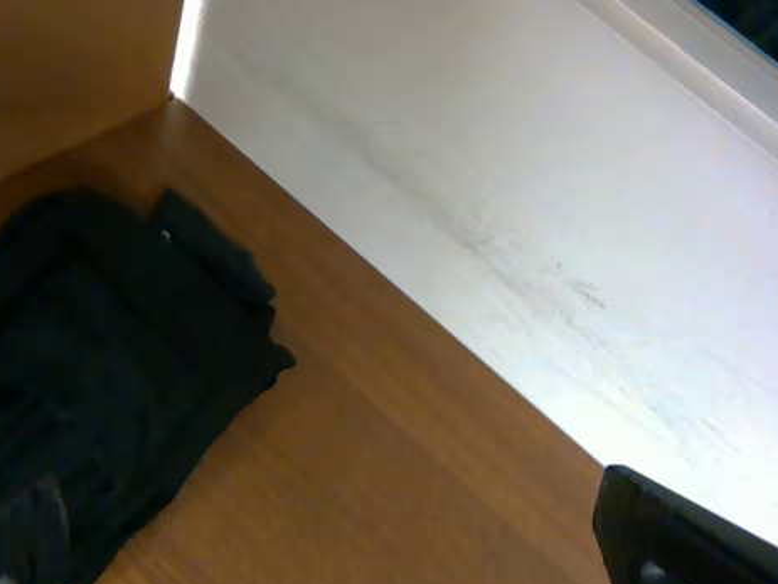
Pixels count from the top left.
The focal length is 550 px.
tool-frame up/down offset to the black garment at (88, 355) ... down by 0.15 m
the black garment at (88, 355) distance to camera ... 0.43 m
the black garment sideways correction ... left by 0.19 m
